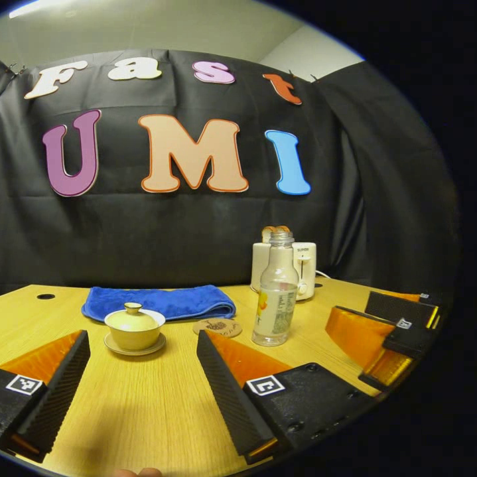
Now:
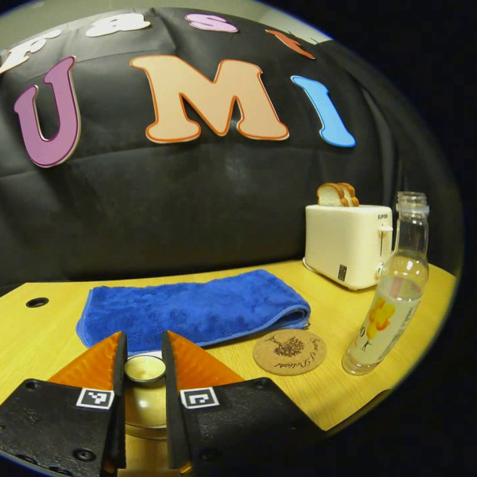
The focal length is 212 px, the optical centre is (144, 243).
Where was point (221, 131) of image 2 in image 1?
[194, 185]
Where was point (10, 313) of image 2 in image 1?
[22, 302]
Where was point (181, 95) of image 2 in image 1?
[170, 155]
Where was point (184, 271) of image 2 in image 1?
[157, 285]
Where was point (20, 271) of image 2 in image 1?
[28, 274]
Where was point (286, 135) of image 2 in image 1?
[245, 188]
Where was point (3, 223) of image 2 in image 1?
[21, 234]
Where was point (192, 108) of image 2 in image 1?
[177, 166]
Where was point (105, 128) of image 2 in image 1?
[113, 174]
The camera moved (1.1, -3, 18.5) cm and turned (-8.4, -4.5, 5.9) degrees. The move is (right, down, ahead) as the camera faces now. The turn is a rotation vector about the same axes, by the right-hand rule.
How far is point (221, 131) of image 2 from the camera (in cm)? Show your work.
In image 1: (194, 185)
Lens distortion: too large to triangulate
Estimated depth ≈ 37.2 cm
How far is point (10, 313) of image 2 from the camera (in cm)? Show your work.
In image 1: (22, 302)
Lens distortion: too large to triangulate
Estimated depth ≈ 35.4 cm
